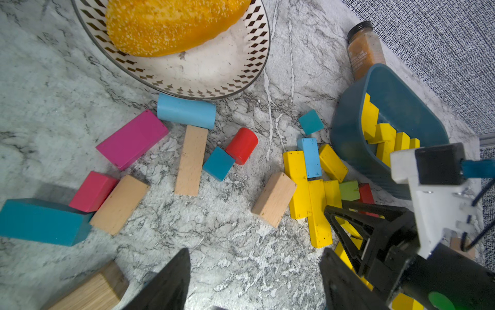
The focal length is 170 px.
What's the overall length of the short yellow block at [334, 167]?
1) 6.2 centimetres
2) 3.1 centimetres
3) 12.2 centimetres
1) 6.2 centimetres

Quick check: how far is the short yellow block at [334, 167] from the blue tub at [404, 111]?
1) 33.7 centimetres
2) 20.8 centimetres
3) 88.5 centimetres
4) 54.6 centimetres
2) 20.8 centimetres

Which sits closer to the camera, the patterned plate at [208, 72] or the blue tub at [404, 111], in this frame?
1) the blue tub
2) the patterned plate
2) the patterned plate

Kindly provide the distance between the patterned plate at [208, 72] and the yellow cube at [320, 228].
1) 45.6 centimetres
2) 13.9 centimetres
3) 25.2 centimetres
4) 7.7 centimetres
3) 25.2 centimetres

